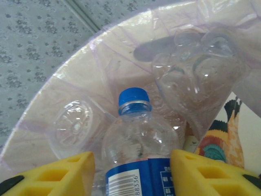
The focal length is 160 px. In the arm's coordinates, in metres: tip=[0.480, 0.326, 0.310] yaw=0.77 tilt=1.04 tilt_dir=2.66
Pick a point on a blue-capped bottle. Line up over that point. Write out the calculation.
Blue-capped bottle: at (138, 139)
Spot straight below the gripper: (132, 158)
Gap right in the picture ≈ 0.003 m
Gap up in the picture ≈ 0.011 m
Picture right, in the arm's axes = (cos(yaw), sin(yaw)) = (cos(0.77), sin(0.77)) = (0.718, 0.696)
Picture up, in the arm's axes = (-sin(yaw), cos(yaw)) = (-0.696, 0.718)
Move = gap right × picture right + gap up × picture up = 0.003 × (0.718, 0.696) + 0.011 × (-0.696, 0.718) = (-0.006, 0.010) m
New position = tip + move = (0.480, 0.326) + (-0.006, 0.010) = (0.474, 0.336) m
Length of the move = √((-0.006)² + 0.010²) = 0.012 m
Lined up before the move (within 0.02 m)? 0.012 < 0.02, so yes
